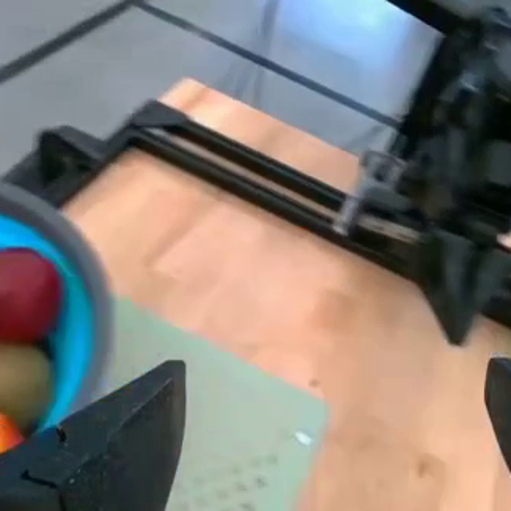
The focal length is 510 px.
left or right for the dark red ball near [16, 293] left
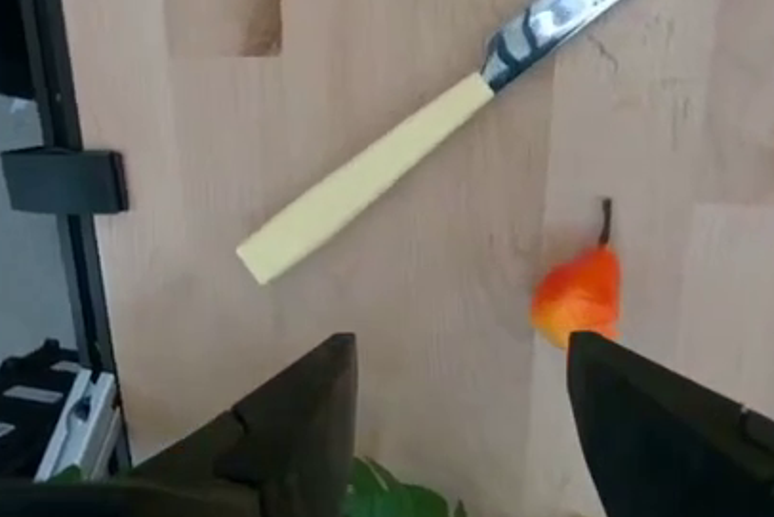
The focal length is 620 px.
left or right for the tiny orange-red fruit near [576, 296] right
